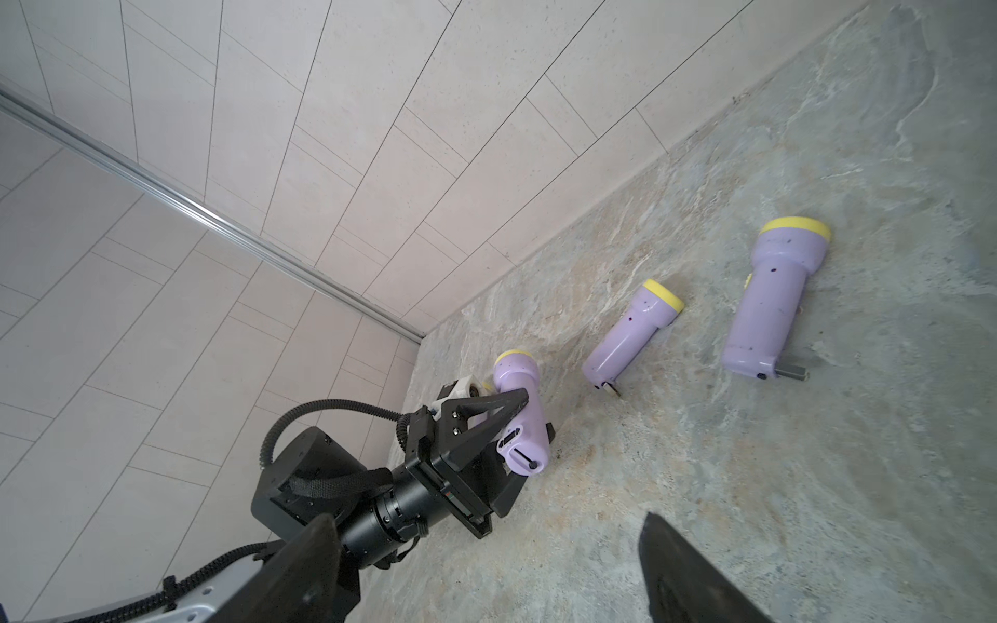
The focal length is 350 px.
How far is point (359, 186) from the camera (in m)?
0.685
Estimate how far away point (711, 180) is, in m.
0.409
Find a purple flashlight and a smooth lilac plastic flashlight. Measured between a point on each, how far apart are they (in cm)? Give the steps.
Purple flashlight: at (524, 444), depth: about 26.2 cm
Smooth lilac plastic flashlight: at (791, 247), depth: about 27.1 cm
Offset across the image: about 25.1 cm
Depth offset = 27.1 - 26.2 = 0.9 cm
Distance = sqrt(offset across the image^2 + depth offset^2) = sqrt(25.1^2 + 0.9^2) = 25.1 cm
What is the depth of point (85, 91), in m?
0.621
